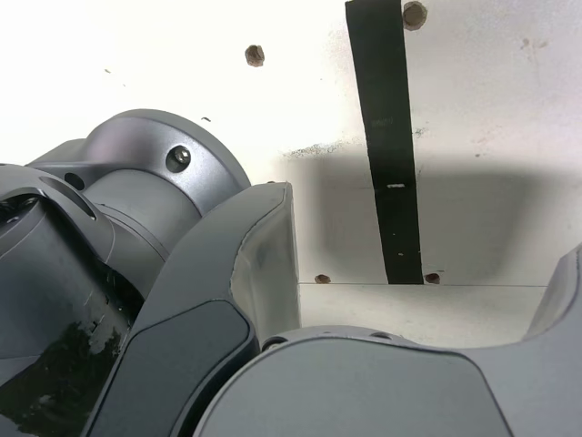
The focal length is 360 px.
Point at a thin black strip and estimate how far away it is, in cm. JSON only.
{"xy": [375, 20], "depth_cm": 13.1}
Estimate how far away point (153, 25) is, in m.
0.153
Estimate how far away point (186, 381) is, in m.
0.061
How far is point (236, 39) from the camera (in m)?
0.147
